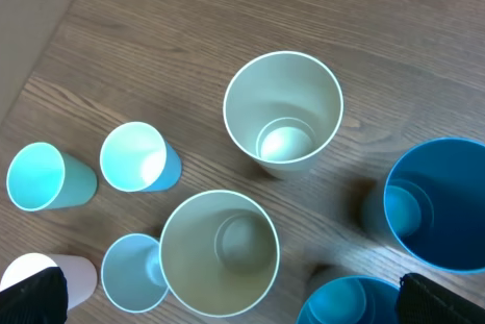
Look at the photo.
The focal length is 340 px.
**How much does the wrist need to advance for the fingertips to be even with the blue cup located at (448, 210)?**
18.6 centimeters.

**Does the blue cup located at (448, 210) sit on the left-hand side of the gripper in this picture? Yes or no?**
No.

